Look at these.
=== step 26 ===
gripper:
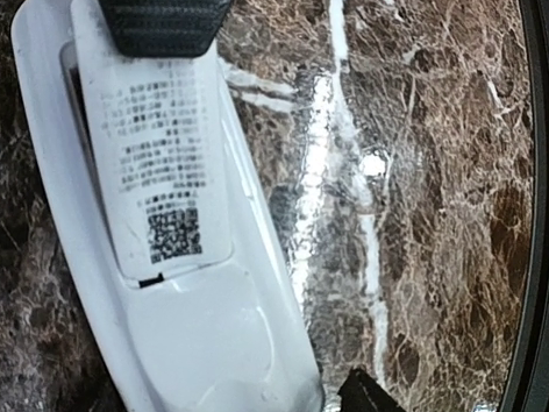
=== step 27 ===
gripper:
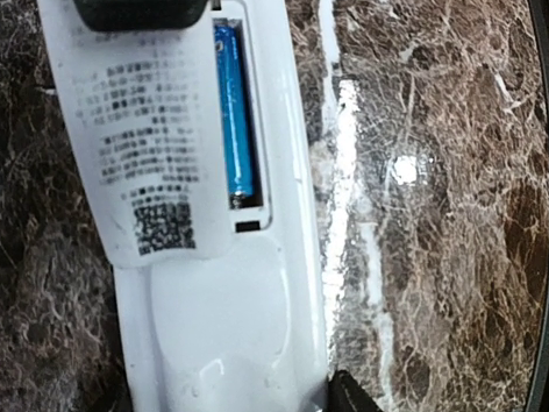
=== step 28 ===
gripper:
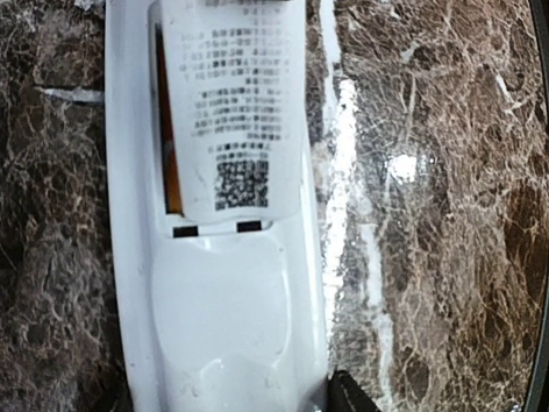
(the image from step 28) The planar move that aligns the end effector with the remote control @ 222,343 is 0.3 cm to the left and 2.3 cm up.
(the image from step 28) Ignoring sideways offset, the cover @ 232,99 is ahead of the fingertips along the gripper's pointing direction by 0.5 cm.
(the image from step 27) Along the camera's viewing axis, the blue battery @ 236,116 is 9.0 cm out.
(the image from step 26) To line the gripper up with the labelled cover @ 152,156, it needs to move 1.5 cm to the left.
